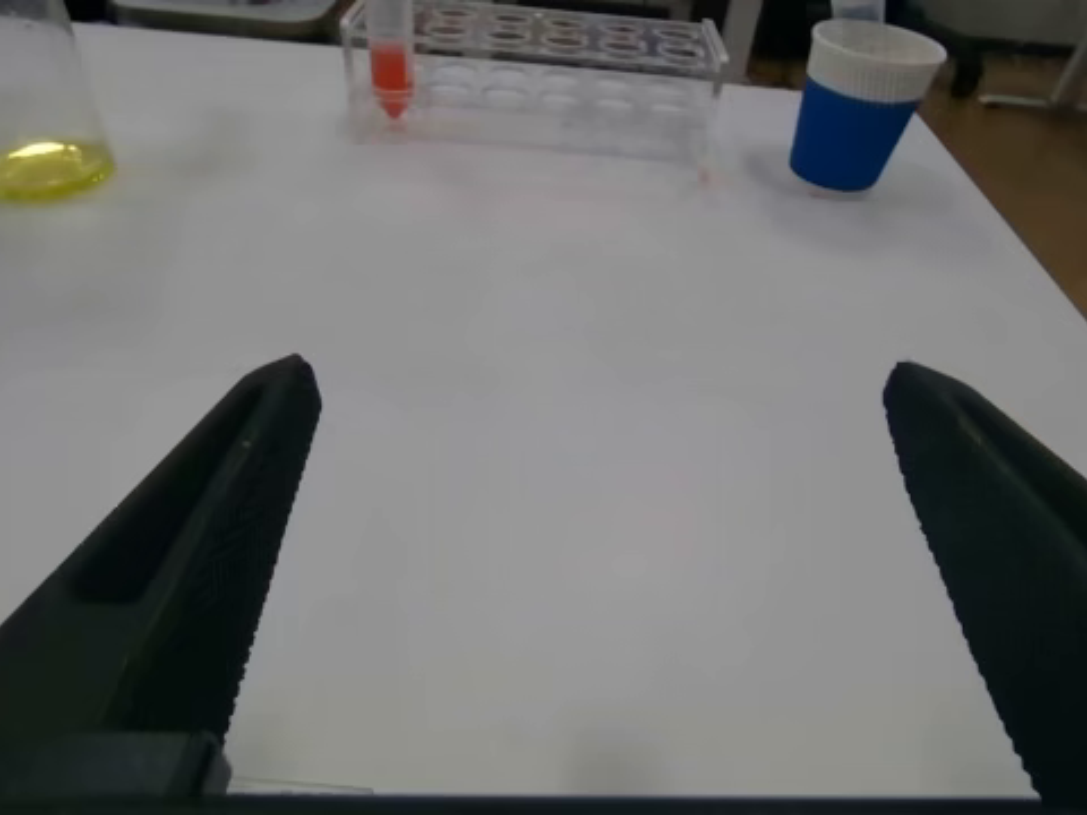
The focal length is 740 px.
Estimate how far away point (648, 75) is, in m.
0.482
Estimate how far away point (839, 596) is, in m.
0.264
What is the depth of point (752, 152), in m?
0.526
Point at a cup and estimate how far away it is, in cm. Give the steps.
Position in the image: (877, 59)
Edge pixels: (803, 97), (908, 116)
Apparent size = sqrt((908 - 803)^2 + (116 - 97)^2) = 107 px
Real size ≈ 6.3 cm
Distance = focal length * real size / apparent size = 740 * 6.3 / 107 = 43.6 cm
